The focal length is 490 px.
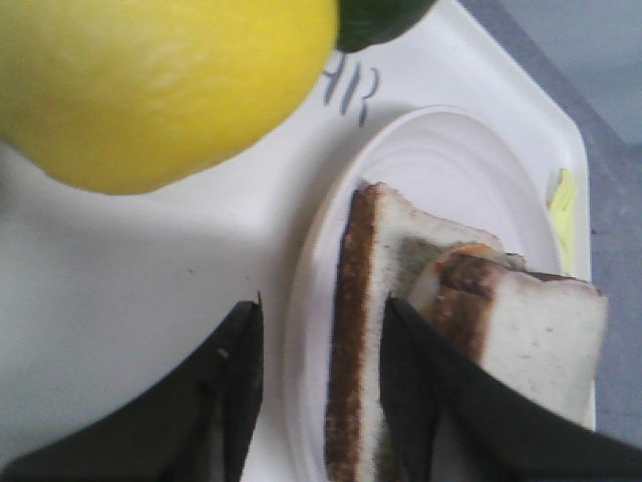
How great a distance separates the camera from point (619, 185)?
1.651ft

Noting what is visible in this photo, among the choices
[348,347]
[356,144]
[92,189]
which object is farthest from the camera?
[356,144]

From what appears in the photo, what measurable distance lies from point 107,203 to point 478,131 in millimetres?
173

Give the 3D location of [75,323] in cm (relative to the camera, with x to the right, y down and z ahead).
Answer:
(-6.3, 2.7, 12.7)

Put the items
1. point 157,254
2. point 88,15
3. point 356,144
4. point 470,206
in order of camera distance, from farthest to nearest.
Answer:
point 470,206, point 356,144, point 157,254, point 88,15

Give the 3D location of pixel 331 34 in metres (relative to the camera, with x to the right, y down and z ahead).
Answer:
(0.002, -0.046, 0.125)

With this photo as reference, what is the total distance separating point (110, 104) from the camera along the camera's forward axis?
0.096 meters

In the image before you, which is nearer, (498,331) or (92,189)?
(92,189)

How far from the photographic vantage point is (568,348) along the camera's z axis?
21.3 cm

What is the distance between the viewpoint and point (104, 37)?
0.090m

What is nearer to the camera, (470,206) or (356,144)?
(356,144)

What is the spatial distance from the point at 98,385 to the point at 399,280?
10.6cm

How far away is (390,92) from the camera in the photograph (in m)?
0.230

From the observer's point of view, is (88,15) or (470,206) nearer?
(88,15)

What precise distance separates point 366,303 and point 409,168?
86 mm

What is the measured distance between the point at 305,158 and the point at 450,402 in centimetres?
12.6

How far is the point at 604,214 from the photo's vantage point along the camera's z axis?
1.500 feet

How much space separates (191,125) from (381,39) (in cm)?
9.7

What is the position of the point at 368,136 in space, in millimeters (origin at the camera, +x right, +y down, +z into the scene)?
(21, -36, 216)

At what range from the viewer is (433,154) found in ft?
0.817

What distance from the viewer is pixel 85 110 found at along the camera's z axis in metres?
0.096

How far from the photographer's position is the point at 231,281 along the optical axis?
160 millimetres

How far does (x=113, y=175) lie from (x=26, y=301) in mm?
41
